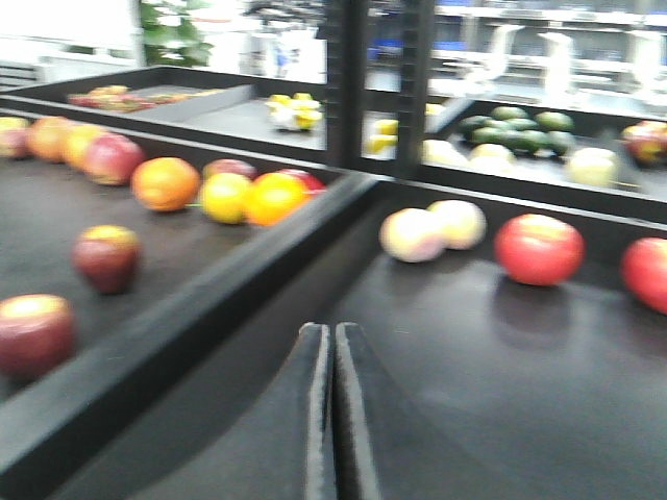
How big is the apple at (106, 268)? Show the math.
True size: about 8.2 cm
Opposite edges: (106, 225), (106, 293)
Apparent size = 293 - 225 = 68 px
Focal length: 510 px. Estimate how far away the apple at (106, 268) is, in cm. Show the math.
Distance = focal length * true size / apparent size = 510 * 8.2 / 68 = 61.5 cm
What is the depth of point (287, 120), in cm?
142.0
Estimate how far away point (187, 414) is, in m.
0.450
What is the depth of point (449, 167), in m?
0.929
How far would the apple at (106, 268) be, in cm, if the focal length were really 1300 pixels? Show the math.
Distance = focal length * true size / apparent size = 1300 * 8.2 / 68 = 156.8 cm
